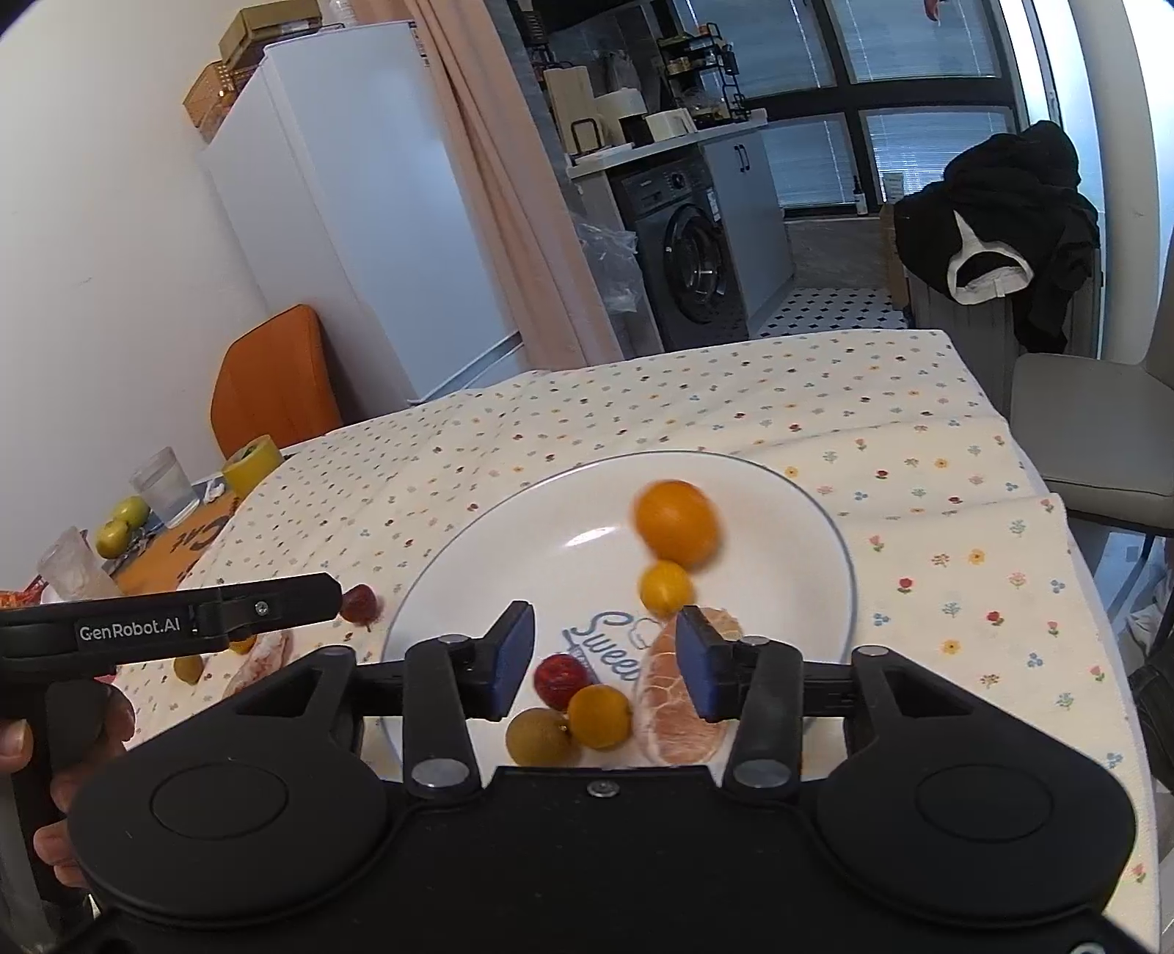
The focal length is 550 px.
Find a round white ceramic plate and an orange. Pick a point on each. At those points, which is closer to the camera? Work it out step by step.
Round white ceramic plate: at (560, 544), depth ≈ 29.3 cm
Orange: at (679, 528), depth ≈ 24.8 cm
Comparison: 24.8 < 29.3
Closer: orange
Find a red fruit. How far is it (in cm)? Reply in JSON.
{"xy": [560, 674], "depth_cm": 21.2}
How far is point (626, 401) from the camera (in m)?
0.447
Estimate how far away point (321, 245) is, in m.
0.932
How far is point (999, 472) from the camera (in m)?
0.244
